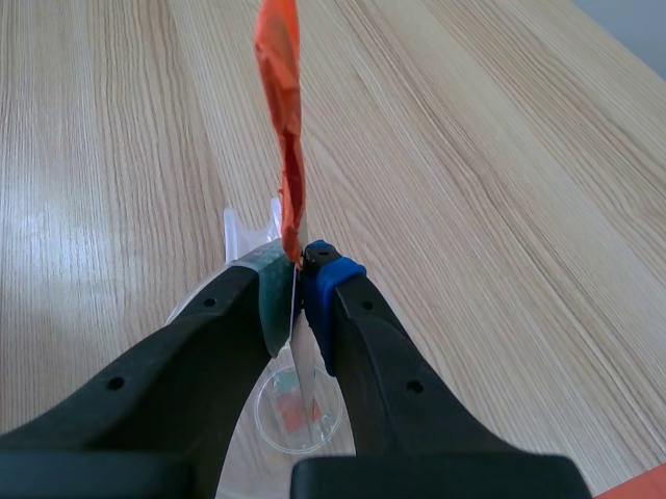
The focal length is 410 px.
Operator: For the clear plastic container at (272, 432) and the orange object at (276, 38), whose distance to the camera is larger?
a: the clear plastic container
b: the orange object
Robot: a
